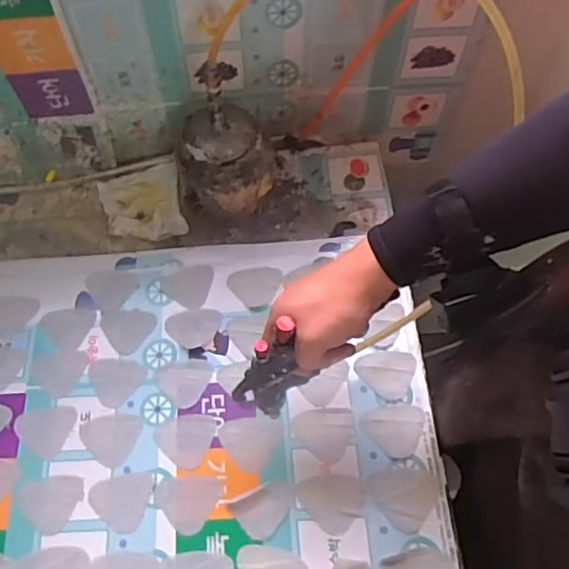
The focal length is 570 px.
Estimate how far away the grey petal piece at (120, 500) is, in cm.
56.5
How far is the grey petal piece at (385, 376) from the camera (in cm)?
61.2
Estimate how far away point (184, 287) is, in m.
0.668
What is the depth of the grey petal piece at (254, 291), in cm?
66.1
